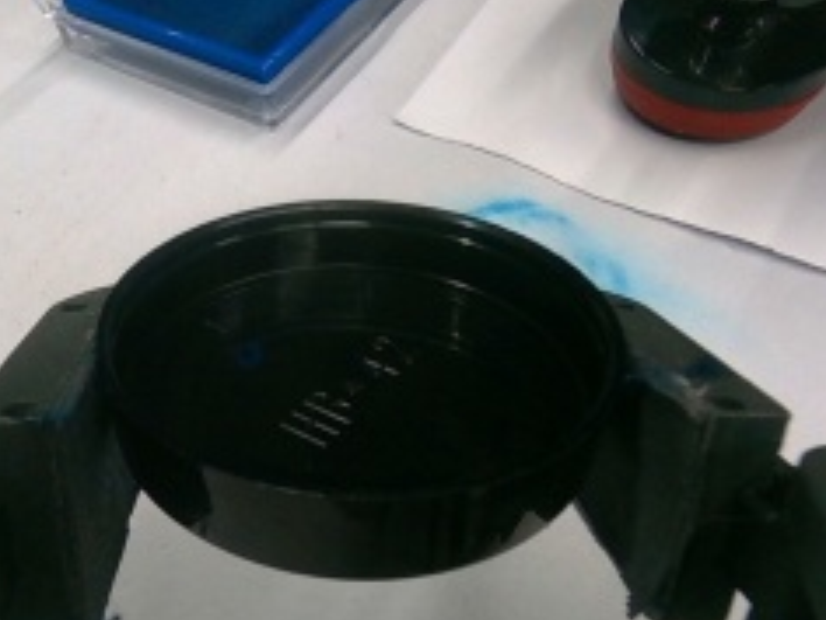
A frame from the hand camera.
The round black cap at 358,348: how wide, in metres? Around 0.05 meters
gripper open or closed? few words Partly open, closed around an object
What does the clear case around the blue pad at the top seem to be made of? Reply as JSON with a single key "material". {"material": "plastic"}
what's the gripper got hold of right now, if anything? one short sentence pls It's holding a round, shallow black cap or lid between its jaws.
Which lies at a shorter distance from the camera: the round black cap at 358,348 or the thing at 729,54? The round black cap
